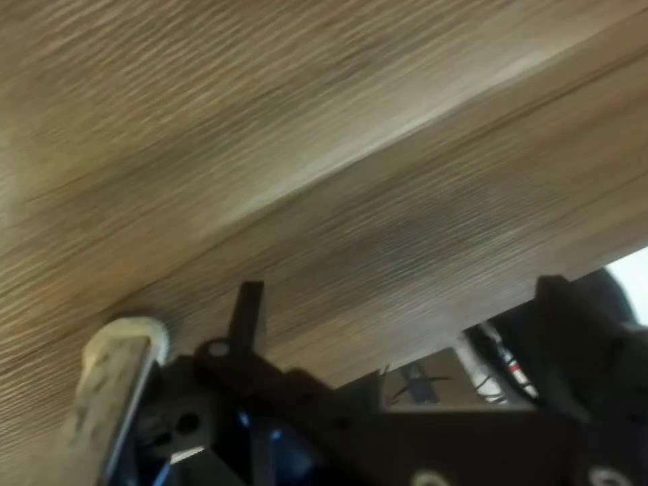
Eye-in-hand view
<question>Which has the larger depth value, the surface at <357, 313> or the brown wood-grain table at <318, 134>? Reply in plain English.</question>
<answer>Between the surface at <357, 313> and the brown wood-grain table at <318, 134>, the object deeper in the scene is the surface at <357, 313>.</answer>
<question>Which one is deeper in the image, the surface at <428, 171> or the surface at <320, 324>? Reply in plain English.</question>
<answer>Ranking the surface at <320, 324> and the surface at <428, 171> by depth, the farther comes out as the surface at <320, 324>.</answer>
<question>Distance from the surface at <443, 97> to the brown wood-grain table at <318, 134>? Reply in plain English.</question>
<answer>Going straight from the brown wood-grain table at <318, 134> to the surface at <443, 97> covers 58 millimetres.</answer>
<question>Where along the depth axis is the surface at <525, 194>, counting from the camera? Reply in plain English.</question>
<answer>The estimated depth of the surface at <525, 194> from the camera is 269 millimetres.</answer>
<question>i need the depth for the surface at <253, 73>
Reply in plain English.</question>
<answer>The estimated depth of the surface at <253, 73> from the camera is 194 millimetres.</answer>
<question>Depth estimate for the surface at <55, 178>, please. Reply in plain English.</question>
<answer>From the viewpoint of this photo, the surface at <55, 178> is 206 millimetres away.</answer>
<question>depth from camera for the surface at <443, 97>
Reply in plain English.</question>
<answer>From the lens, the surface at <443, 97> is about 220 millimetres away.</answer>
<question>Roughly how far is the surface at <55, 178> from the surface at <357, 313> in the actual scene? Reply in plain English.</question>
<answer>The direct distance between the surface at <55, 178> and the surface at <357, 313> works out to 178 millimetres.</answer>
